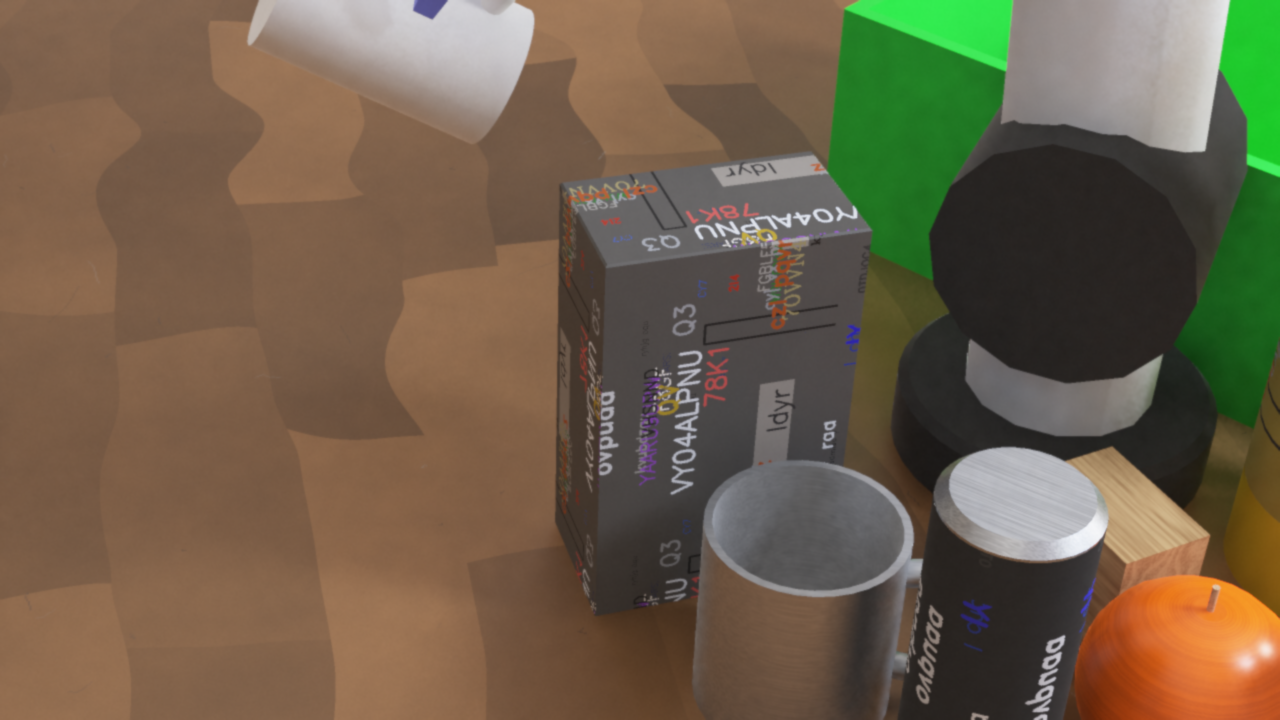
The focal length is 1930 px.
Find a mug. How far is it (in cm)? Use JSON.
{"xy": [798, 631], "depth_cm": 64.0}
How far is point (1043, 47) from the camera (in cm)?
69.6
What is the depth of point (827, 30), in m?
1.152
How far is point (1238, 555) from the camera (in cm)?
75.8
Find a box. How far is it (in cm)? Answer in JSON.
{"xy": [695, 354], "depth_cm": 67.2}
